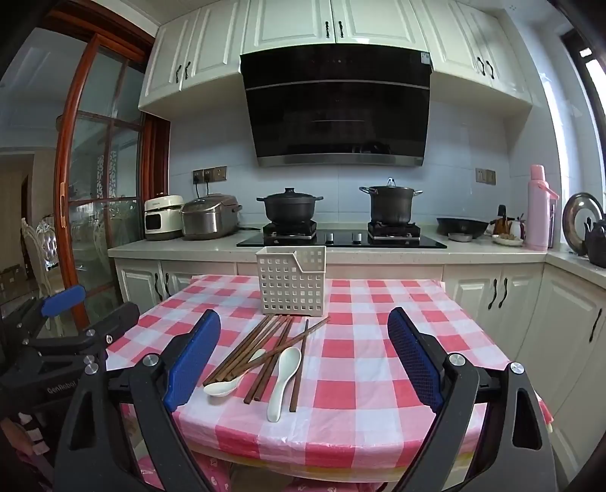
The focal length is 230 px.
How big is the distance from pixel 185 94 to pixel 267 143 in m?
0.602

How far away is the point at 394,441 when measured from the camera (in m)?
0.187

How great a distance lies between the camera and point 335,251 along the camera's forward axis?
752 millimetres

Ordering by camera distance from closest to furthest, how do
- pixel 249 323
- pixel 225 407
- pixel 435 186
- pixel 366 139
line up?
pixel 225 407 < pixel 249 323 < pixel 366 139 < pixel 435 186

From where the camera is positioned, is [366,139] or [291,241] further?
[366,139]

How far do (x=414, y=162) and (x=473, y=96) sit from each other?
619 millimetres

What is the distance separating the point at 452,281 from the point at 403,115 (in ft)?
2.651

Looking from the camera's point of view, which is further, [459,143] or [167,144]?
[167,144]

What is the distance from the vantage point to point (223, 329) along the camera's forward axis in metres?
0.459

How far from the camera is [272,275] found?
1.649 feet

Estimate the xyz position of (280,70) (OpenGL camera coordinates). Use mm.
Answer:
(-111, 847, -858)

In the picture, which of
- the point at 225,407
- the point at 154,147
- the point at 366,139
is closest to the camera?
the point at 225,407

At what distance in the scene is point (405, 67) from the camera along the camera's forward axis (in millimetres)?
766

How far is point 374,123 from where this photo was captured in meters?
1.002

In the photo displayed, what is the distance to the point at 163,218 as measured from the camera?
107.7cm

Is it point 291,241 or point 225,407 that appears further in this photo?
point 291,241

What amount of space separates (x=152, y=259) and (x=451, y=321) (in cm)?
109.8

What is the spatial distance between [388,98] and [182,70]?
1.125 meters

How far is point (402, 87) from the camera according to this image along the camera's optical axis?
842 millimetres

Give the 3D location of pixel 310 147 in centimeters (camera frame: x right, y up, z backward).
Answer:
(2.9, 53.4, -113.3)

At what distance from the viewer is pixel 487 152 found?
42.34 inches

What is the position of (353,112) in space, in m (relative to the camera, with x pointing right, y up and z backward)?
(0.237, 0.667, -0.980)

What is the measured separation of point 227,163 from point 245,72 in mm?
604

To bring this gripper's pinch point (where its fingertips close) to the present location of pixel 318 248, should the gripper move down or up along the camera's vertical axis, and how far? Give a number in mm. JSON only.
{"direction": "up", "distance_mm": 42}

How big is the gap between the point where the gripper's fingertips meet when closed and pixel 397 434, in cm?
22.2

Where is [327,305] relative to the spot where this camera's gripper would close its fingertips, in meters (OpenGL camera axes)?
(0.057, -0.103, -0.447)

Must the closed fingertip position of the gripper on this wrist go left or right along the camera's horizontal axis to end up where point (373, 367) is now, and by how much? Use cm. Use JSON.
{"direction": "right", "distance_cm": 11.0}
